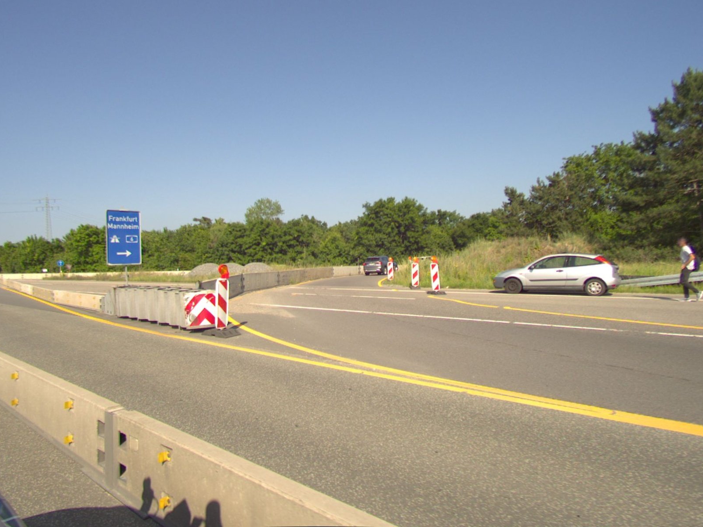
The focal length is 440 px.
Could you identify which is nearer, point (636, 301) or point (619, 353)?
point (619, 353)

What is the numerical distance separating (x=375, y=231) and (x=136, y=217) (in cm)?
5302

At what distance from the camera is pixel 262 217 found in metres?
71.2

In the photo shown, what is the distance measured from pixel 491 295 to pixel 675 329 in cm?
816

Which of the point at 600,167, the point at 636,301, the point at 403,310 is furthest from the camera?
the point at 600,167

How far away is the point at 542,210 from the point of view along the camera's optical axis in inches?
1684

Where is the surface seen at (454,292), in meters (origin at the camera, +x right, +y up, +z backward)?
(4.15, -1.14, -18.15)

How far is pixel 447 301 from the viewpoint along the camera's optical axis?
14.1 metres

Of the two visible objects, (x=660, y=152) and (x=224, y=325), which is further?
(x=660, y=152)

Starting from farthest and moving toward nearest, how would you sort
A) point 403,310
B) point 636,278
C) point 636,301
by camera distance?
point 636,278, point 636,301, point 403,310

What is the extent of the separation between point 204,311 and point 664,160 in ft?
107

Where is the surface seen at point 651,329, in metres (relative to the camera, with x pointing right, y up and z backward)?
(5.43, -1.16, -8.34)

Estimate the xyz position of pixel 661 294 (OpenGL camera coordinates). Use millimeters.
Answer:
(10342, -1019, -15407)

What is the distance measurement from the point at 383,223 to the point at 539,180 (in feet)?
112

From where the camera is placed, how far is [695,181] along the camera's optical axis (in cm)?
2907

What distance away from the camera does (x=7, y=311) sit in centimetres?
1534

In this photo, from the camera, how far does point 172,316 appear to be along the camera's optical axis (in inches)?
397

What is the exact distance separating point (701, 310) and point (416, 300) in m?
7.17

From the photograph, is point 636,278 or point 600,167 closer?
point 636,278

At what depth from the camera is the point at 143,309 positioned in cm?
1123

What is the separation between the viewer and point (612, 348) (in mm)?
7010

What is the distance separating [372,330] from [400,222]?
56.9 metres

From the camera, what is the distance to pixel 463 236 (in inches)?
2730
